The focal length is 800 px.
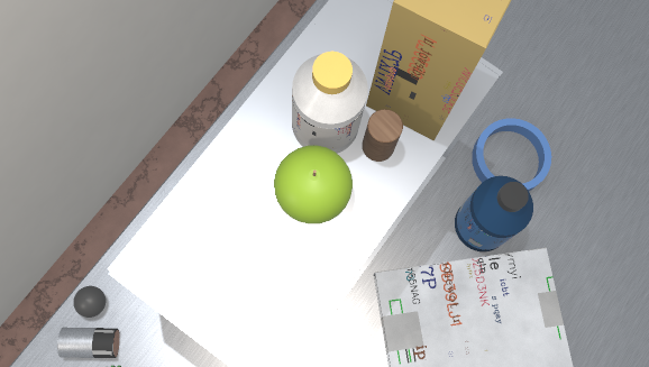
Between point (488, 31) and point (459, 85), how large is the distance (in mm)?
72

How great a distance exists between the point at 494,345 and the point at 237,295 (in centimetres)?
37.5

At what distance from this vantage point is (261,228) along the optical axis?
0.689 m

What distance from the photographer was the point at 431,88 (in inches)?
24.36

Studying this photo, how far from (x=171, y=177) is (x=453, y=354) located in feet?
1.292

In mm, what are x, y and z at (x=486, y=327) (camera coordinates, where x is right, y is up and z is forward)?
(187, -166, 924)

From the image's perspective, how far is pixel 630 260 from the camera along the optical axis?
973 millimetres

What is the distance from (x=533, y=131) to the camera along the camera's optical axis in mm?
985

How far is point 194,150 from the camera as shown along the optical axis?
3.232 feet

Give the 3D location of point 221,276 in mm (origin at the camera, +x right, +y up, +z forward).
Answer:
(-87, -78, 677)

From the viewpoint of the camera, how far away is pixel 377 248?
37.73 inches

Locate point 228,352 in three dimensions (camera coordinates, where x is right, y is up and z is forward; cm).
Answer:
(-7.9, -13.9, 66.1)

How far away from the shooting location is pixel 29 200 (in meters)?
1.316

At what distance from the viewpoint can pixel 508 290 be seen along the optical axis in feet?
3.073

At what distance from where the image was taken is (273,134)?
711 millimetres

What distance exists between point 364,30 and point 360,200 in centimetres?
16.2
